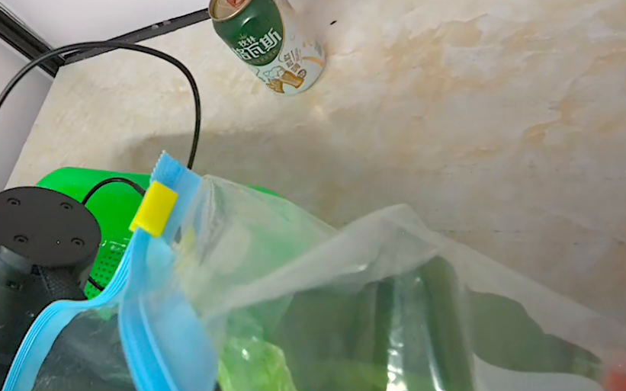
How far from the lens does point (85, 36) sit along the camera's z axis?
0.784 metres

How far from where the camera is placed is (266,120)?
51.3 cm

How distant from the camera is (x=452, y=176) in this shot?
1.311ft

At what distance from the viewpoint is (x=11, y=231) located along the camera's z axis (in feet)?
0.719

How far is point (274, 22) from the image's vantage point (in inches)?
16.94

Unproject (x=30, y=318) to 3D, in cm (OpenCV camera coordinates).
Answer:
(-13.1, 5.4, 22.5)

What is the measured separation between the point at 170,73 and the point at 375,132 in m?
0.314

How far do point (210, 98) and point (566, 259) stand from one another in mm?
364

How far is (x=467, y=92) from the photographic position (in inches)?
16.57

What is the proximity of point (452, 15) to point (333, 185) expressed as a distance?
16.7 cm

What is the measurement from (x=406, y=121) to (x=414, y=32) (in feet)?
0.279

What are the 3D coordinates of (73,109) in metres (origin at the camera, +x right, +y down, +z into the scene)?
(-0.369, -0.122, 0.727)

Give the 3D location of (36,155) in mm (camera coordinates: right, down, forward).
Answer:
(-430, -53, 727)

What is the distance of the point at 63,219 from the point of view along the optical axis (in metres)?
0.245

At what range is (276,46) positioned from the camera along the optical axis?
1.455ft

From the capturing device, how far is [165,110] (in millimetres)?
605
